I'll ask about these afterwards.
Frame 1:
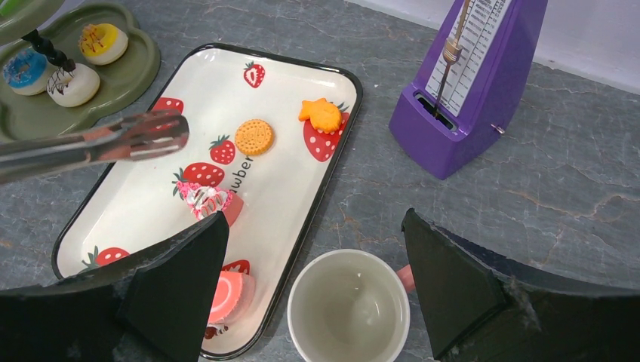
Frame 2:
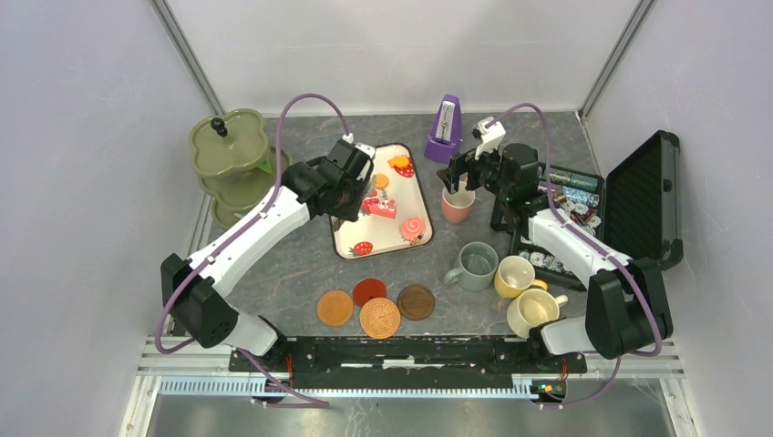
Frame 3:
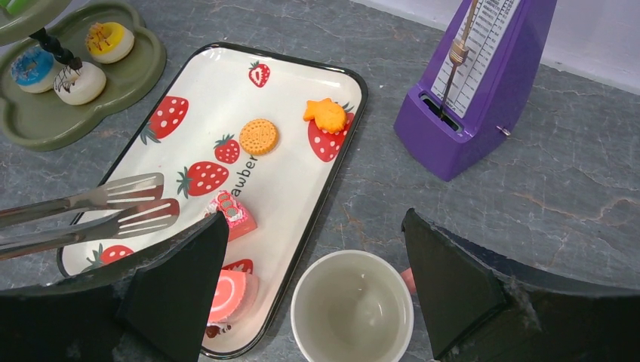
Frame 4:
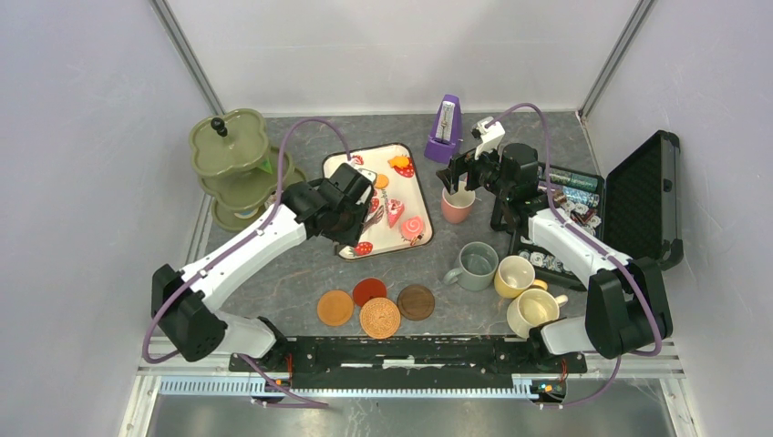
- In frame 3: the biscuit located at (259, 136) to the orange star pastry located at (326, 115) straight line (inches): 3.3
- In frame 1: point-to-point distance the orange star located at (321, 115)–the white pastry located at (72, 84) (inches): 13.9
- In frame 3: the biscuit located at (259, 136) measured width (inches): 1.9
